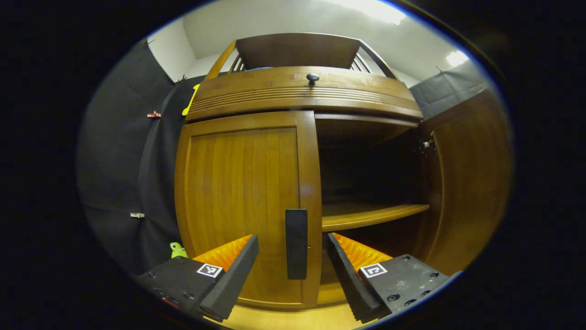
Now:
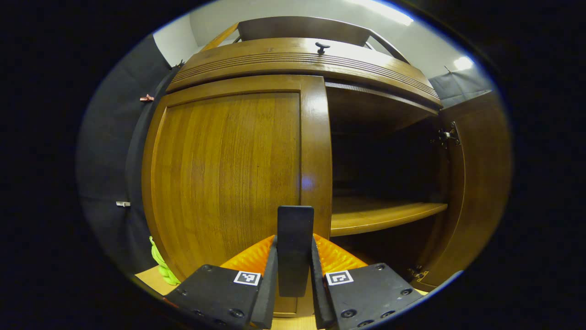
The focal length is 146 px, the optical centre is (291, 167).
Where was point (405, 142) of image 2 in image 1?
[392, 152]
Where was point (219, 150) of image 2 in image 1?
[242, 173]
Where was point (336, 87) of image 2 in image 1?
[324, 118]
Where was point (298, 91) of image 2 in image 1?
[295, 127]
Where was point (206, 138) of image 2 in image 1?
[230, 165]
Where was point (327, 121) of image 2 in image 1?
[316, 148]
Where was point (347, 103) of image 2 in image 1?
[335, 127]
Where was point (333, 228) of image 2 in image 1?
[326, 225]
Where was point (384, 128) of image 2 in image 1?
[373, 140]
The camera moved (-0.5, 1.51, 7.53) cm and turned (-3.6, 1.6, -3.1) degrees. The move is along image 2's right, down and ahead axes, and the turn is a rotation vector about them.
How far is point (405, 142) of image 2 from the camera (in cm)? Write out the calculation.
Same point in image 1: (392, 152)
Lens distortion: too large to triangulate
Depth ≈ 31.3 cm
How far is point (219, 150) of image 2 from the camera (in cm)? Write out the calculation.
Same point in image 1: (242, 173)
Lens distortion: too large to triangulate
Depth ≈ 15.6 cm
